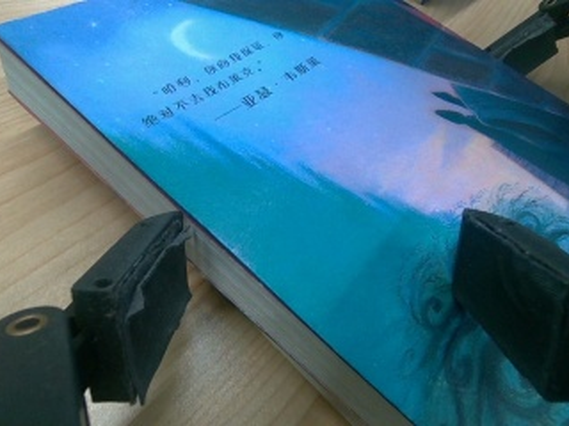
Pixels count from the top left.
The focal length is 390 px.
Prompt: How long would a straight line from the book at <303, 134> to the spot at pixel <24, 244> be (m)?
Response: 0.095 m

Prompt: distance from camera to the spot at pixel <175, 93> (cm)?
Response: 12.2 cm

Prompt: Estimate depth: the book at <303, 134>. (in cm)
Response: 12.4 cm

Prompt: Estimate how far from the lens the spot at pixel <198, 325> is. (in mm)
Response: 118 mm

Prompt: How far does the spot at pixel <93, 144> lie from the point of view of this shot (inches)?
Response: 4.3 in

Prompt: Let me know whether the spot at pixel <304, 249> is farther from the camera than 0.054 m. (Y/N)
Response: Y

